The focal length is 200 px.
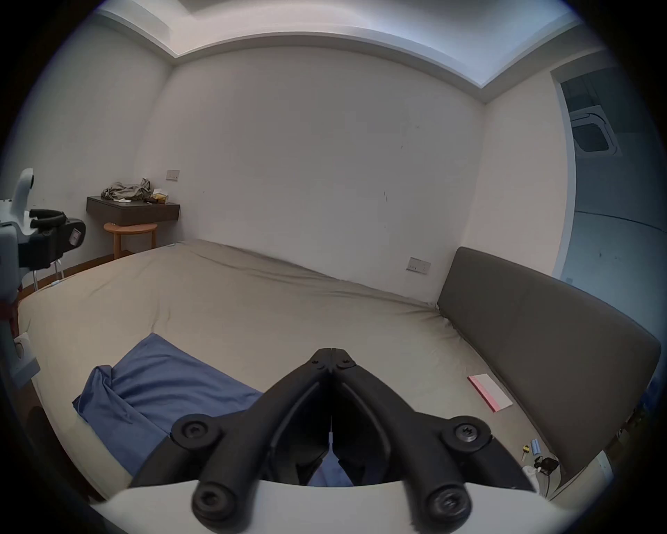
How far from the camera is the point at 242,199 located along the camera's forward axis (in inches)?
50.74

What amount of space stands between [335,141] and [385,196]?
0.520 meters

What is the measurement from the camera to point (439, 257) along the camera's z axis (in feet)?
4.385

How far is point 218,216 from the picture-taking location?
1.324 meters

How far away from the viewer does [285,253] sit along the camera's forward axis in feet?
4.514

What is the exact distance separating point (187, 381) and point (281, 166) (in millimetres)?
1320

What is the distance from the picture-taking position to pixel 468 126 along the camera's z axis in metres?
1.060

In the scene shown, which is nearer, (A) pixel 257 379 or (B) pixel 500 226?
(A) pixel 257 379

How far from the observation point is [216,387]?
1.174 feet

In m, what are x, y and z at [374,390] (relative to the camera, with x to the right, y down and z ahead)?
(0.016, 0.049, 0.068)

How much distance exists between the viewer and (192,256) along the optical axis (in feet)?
3.345

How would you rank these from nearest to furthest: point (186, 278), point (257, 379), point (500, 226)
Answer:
point (257, 379)
point (186, 278)
point (500, 226)

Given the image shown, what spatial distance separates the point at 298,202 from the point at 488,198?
133.8cm

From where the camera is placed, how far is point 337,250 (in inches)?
53.43

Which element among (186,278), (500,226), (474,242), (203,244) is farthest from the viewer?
(203,244)

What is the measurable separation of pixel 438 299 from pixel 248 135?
6.225 feet

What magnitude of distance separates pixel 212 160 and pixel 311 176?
0.830m

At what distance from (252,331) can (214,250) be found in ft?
2.948

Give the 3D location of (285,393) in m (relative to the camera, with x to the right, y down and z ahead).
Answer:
(-0.019, 0.051, 0.068)

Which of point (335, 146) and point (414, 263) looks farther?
point (414, 263)

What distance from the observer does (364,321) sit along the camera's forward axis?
0.900 metres

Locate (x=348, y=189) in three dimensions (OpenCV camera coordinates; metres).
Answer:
(0.098, -0.522, 1.252)

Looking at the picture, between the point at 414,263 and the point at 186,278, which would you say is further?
the point at 414,263
